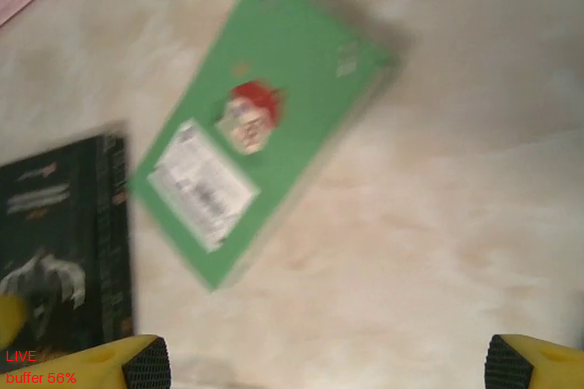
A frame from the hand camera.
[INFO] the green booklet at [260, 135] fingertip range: 14.2 centimeters
